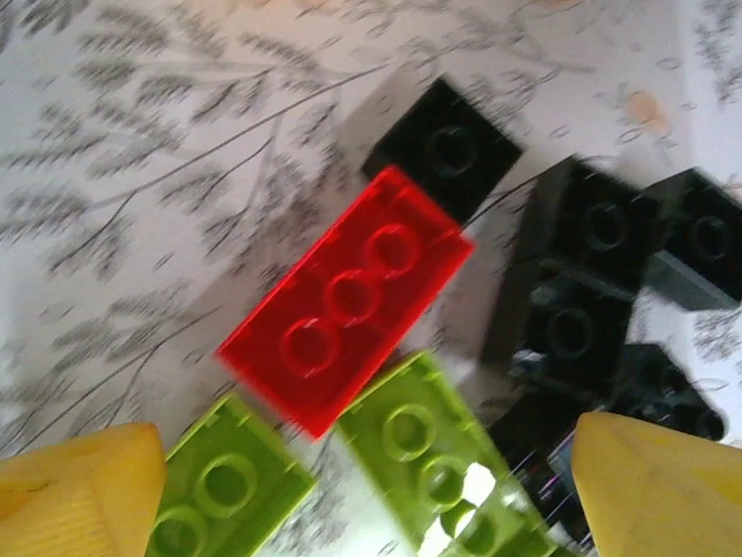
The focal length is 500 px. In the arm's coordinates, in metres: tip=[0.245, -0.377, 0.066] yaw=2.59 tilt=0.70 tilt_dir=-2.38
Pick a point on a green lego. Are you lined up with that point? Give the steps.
Green lego: pixel (234, 484)
Spot straight below the gripper: (339, 427)
Gap right in the image ~ -0.026 m
Gap up in the image ~ -0.013 m
Image right, in the arm's axes = (cos(yaw), sin(yaw)) = (cos(2.59), sin(2.59)) = (-0.852, 0.524)
Image up, in the arm's axes = (-sin(yaw), cos(yaw)) = (-0.524, -0.852)
Move = gap right * image right + gap up * image up = -0.026 * (-0.852, 0.524) + (-0.013) * (-0.524, -0.852) = (0.029, -0.003) m
Goal = tip + move = (0.245, -0.377) + (0.029, -0.003) = (0.274, -0.380) m
Length of the move = sqrt(0.029**2 + (-0.003)**2) = 0.029 m
Lined up (within 0.02 m)? 0.029 >= 0.02, so no
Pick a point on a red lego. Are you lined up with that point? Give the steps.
Red lego: pixel (323, 331)
Spot straight below the gripper: (339, 427)
Gap right in the image ~ -0.005 m
Gap up in the image ~ 0.024 m
Image right, in the arm's axes = (cos(yaw), sin(yaw)) = (cos(2.59), sin(2.59)) = (-0.852, 0.524)
Image up, in the arm's axes = (-sin(yaw), cos(yaw)) = (-0.524, -0.852)
Move = gap right * image right + gap up * image up = -0.005 * (-0.852, 0.524) + 0.024 * (-0.524, -0.852) = (-0.008, -0.023) m
Goal = tip + move = (0.245, -0.377) + (-0.008, -0.023) = (0.237, -0.400) m
Length of the move = sqrt((-0.008)**2 + (-0.023)**2) = 0.024 m
Lined up (within 0.02 m)? 0.024 >= 0.02, so no
